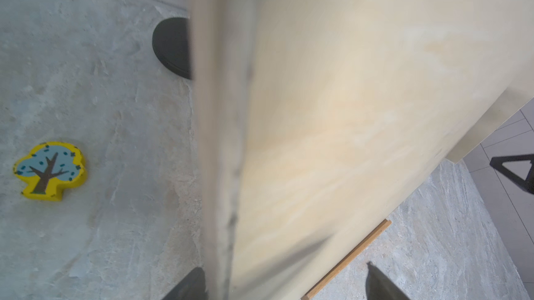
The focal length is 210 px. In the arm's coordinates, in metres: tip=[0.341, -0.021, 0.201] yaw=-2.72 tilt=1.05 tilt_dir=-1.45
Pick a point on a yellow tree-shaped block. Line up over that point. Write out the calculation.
Yellow tree-shaped block: at (50, 169)
Spot straight below the gripper: (287, 272)
Gap right in the picture ≈ -0.172 m
Gap up in the picture ≈ 0.087 m
Picture right, in the arm's axes = (cos(yaw), sin(yaw)) = (cos(-2.72), sin(-2.72)) = (-0.912, -0.409)
Picture up, in the arm's axes = (-sin(yaw), cos(yaw)) = (0.409, -0.912)
Move = gap right × picture right + gap up × picture up = -0.172 × (-0.912, -0.409) + 0.087 × (0.409, -0.912) = (0.192, -0.009) m
New position = tip + move = (0.341, -0.021) + (0.192, -0.009) = (0.533, -0.030) m
Distance to move = √(0.192² + (-0.009)²) = 0.192 m
Lined up before moving (within 0.02 m)? 0.192 ≥ 0.02, so no
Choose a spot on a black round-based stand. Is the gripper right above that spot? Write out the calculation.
Black round-based stand: at (171, 34)
Spot straight below the gripper: (287, 272)
Gap right in the picture ≈ -0.122 m
Gap up in the picture ≈ 0.318 m
Picture right, in the arm's axes = (cos(yaw), sin(yaw)) = (cos(-2.72), sin(-2.72)) = (-0.912, -0.409)
Picture up, in the arm's axes = (-sin(yaw), cos(yaw)) = (0.409, -0.912)
Move = gap right × picture right + gap up × picture up = -0.122 × (-0.912, -0.409) + 0.318 × (0.409, -0.912) = (0.241, -0.240) m
New position = tip + move = (0.341, -0.021) + (0.241, -0.240) = (0.582, -0.261) m
Distance to move = √(0.241² + (-0.240)²) = 0.340 m
Lined up (within 0.02 m)? 0.340 ≥ 0.02, so no
